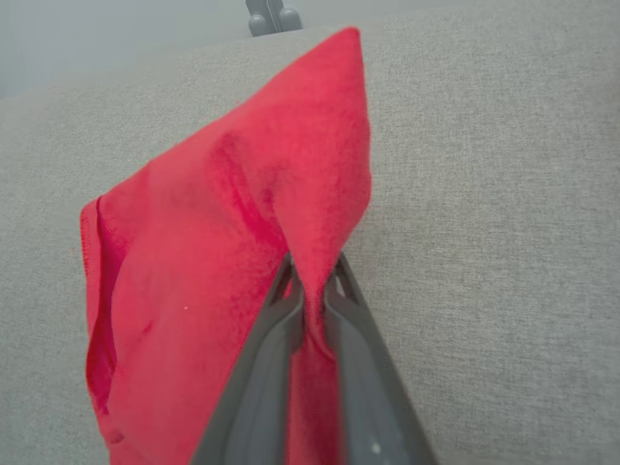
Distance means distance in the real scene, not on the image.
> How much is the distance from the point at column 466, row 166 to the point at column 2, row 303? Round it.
roughly 15 inches
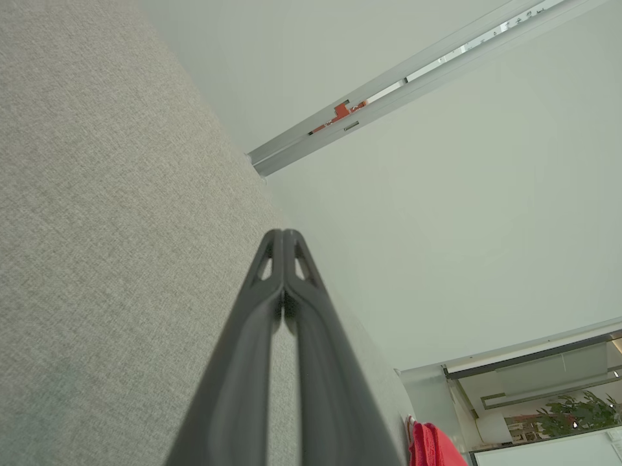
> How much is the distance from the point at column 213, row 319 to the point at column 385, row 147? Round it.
roughly 25 inches
